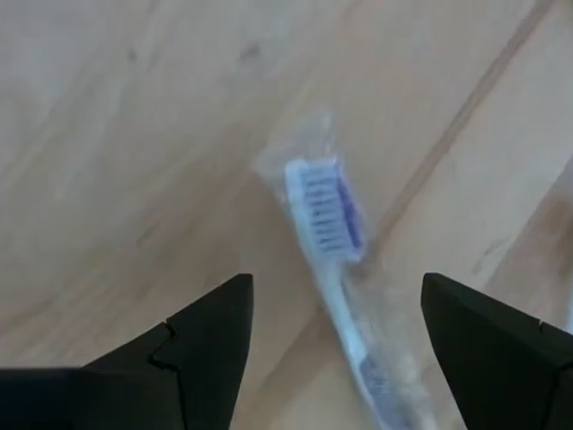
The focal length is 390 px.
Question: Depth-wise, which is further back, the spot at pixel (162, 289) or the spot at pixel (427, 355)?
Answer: the spot at pixel (427, 355)

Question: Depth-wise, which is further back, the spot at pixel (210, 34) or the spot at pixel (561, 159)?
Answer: the spot at pixel (561, 159)

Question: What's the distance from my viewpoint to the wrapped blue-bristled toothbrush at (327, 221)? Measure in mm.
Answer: 113 mm

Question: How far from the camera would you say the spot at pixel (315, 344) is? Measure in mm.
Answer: 122 mm

